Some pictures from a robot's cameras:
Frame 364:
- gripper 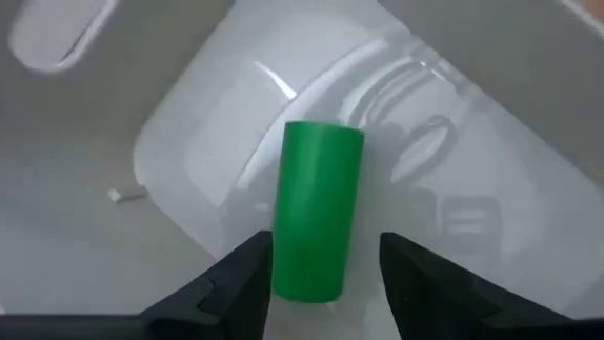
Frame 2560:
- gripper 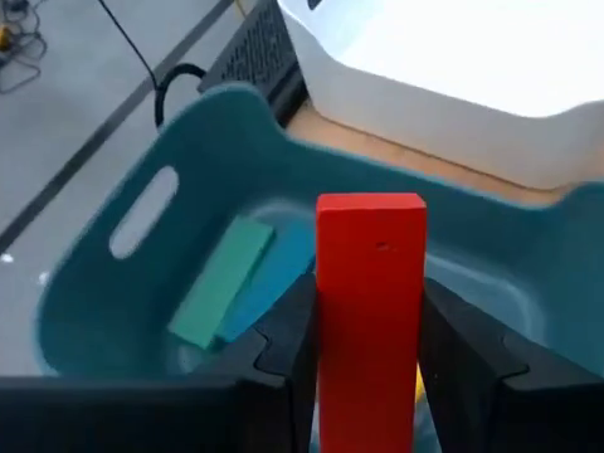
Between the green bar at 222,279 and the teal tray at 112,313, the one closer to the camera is the teal tray.
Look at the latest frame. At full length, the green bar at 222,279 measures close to 72 mm.
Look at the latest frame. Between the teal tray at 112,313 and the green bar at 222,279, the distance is 56 mm.
